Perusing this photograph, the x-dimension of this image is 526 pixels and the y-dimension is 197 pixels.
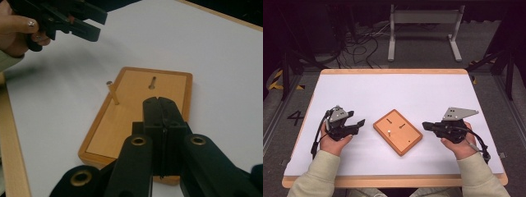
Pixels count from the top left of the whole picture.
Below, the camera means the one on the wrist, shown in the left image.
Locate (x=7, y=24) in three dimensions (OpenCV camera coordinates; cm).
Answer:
(-18.3, -11.0, 27.5)

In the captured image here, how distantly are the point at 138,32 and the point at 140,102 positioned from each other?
247 mm

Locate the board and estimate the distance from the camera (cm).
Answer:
[133, 111], 24.5 cm

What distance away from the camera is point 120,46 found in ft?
1.31

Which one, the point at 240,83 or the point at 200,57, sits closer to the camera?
the point at 240,83

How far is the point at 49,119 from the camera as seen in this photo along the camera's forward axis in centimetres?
27.9

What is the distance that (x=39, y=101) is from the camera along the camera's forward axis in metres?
0.31

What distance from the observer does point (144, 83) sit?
0.28 metres

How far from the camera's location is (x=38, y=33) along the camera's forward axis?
30.3 cm

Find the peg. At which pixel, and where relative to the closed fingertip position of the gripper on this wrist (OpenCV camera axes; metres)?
(112, 94), offset (-0.041, -0.013, 0.130)

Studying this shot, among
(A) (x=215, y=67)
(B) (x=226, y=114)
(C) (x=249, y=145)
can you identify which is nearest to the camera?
(C) (x=249, y=145)

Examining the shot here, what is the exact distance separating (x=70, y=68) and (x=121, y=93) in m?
0.15

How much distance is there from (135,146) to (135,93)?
0.20 meters

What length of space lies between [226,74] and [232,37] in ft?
0.45

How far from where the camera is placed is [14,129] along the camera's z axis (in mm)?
276

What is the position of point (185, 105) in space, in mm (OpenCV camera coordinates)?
(74, 9, 239)

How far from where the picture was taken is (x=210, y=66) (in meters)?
0.32

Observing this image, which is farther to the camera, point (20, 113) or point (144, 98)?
point (20, 113)

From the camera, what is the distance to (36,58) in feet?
1.29
